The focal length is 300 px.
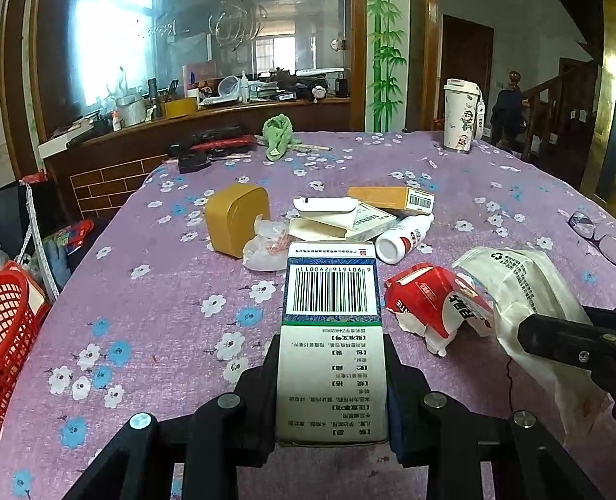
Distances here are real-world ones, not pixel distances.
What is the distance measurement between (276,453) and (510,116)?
3.238 metres

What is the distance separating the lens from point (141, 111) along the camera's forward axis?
86.8cm

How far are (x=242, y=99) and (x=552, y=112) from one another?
311.9cm

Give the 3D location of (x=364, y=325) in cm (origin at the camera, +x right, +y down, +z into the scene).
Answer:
(1.9, 2.6, 9.8)

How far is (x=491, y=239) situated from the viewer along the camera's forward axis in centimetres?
31.1

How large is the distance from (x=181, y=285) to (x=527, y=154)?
11.118ft

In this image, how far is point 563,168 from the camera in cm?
201.9

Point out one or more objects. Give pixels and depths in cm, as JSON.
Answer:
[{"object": "white bottle", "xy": [405, 239], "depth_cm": 26.9}, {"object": "cup", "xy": [461, 121], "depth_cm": 60.4}, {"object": "wrapper", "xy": [437, 302], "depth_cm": 19.1}, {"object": "bag", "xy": [520, 278], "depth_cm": 12.1}, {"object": "yellow container", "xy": [236, 224], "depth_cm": 27.9}, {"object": "purple flowered table", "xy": [163, 331], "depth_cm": 21.7}]

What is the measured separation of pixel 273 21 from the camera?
82.9cm

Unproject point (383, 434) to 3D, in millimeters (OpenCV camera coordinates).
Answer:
(22, 56, 76)

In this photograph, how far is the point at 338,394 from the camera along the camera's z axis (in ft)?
0.276

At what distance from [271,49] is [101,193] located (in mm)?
806

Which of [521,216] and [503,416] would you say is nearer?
[503,416]

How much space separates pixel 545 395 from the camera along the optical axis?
14.1cm

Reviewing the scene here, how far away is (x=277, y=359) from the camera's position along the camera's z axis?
0.312ft

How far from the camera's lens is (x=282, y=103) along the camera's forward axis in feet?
2.732

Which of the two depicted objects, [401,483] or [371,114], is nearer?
[401,483]

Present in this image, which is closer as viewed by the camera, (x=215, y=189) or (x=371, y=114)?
(x=215, y=189)
